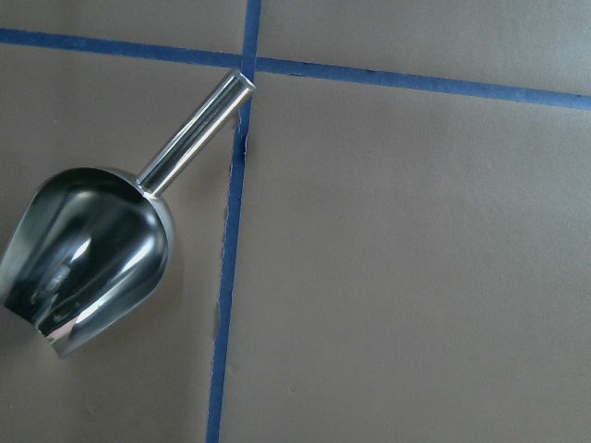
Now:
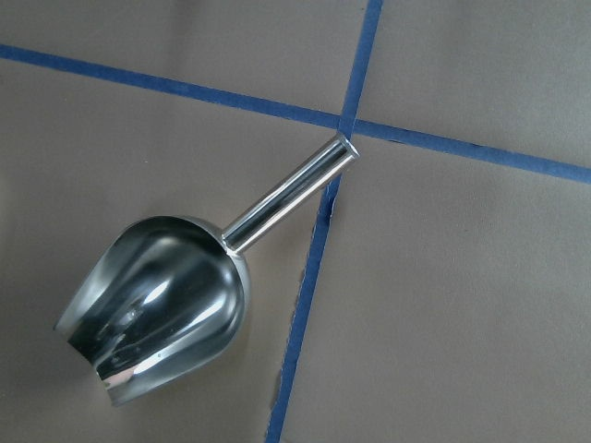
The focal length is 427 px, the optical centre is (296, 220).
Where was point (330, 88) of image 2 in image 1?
[227, 28]
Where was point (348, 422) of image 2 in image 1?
[286, 340]
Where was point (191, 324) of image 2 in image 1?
[123, 270]
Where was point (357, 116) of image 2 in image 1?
[257, 54]
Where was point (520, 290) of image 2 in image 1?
[423, 200]
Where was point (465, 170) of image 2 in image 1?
[364, 95]
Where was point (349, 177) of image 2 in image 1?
[257, 114]
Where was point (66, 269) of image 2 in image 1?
out of view
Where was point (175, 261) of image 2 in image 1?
[98, 214]
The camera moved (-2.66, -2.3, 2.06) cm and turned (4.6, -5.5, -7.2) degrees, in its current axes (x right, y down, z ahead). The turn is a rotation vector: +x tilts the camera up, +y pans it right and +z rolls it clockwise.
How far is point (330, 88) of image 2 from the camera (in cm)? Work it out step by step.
In image 1: (227, 28)
Lens distortion: small
Without the rotation = (227, 28) rotated by (-4.6, 5.5, 7.2) degrees = (291, 65)
Parallax in x = 291 - 330 = -39 px
Pixels from centre = 291 - 296 = -5 px
Depth = (focal length · move right - pixels from centre · move ahead) / parallax = (427 · (-2.66) - (-5) · 2.06) / (-39) = (-1135.82 - (-10.3)) / (-39) = -1125.52 / (-39) = 28.9 cm
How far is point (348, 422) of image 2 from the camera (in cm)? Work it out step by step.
In image 1: (286, 340)
Lens distortion: small
Without the rotation = (286, 340) rotated by (-4.6, 5.5, 7.2) degrees = (310, 378)
Parallax in y = 378 - 422 = -44 px
Pixels from centre = 378 - 220 = 158 px
Depth = (focal length · move down - pixels from centre · move ahead) / parallax = (427 · (-2.3) - 158 · 2.06) / (-44) = (-982.1 - 325.48) / (-44) = -1307.58 / (-44) = 29.7 cm
